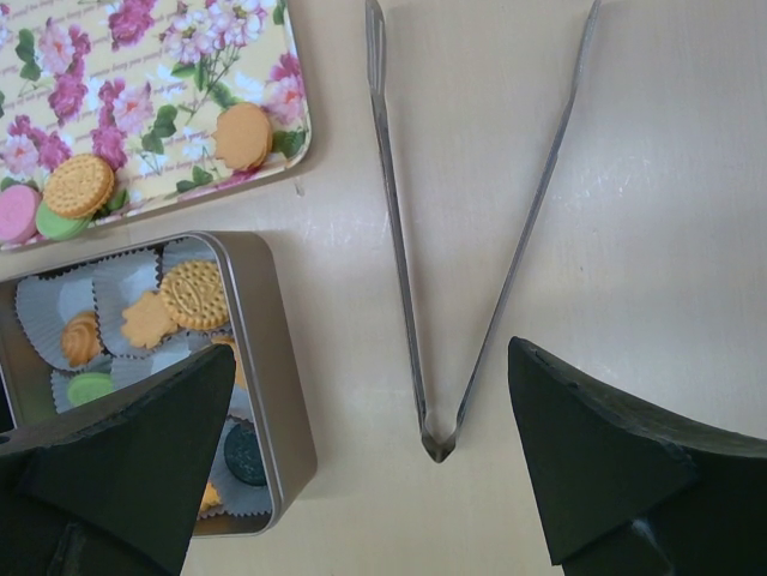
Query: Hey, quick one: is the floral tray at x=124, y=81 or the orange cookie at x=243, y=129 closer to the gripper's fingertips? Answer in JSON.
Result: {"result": "orange cookie"}
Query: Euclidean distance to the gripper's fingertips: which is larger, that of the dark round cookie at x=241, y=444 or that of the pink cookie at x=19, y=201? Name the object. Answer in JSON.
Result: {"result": "pink cookie"}
